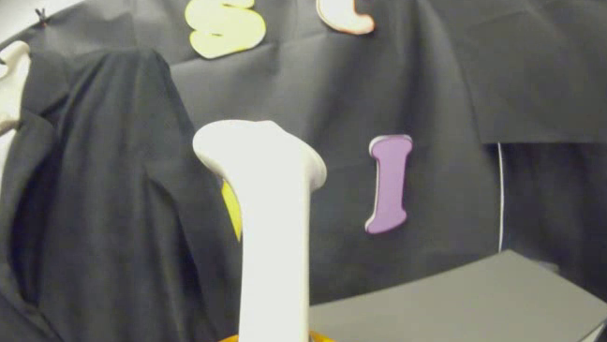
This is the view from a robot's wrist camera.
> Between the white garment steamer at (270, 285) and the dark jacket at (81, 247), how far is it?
204 millimeters
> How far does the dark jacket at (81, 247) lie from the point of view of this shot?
203 millimeters
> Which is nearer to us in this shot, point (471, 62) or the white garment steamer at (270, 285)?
The white garment steamer at (270, 285)
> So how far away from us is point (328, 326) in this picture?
402 millimeters
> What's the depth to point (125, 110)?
229 millimeters
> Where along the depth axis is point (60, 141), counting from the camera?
205 millimeters
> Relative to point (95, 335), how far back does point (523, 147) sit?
493 millimeters
